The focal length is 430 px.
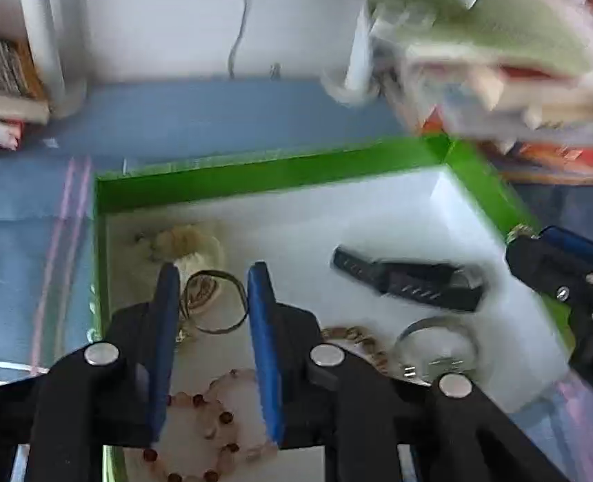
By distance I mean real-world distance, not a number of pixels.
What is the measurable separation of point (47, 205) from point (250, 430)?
233mm

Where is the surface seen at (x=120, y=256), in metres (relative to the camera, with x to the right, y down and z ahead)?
(-0.111, 0.012, 0.254)

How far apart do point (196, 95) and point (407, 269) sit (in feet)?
1.014

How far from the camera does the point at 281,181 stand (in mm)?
287

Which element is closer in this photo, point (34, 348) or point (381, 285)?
point (34, 348)

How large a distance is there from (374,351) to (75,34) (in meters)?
0.446

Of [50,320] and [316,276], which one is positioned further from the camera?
[316,276]

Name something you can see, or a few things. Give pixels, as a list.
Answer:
- thin ring [216, 305]

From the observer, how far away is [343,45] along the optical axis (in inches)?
19.86

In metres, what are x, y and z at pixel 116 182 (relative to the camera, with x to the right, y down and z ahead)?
(-0.108, -0.034, 0.239)

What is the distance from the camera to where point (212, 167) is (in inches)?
10.07

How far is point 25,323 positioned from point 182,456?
13.5cm

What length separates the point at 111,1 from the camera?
379 mm

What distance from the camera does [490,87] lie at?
284 mm

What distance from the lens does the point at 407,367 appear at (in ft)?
0.872

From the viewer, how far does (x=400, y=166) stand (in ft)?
1.059

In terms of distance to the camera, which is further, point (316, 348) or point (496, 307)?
point (496, 307)

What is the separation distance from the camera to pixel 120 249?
256 mm
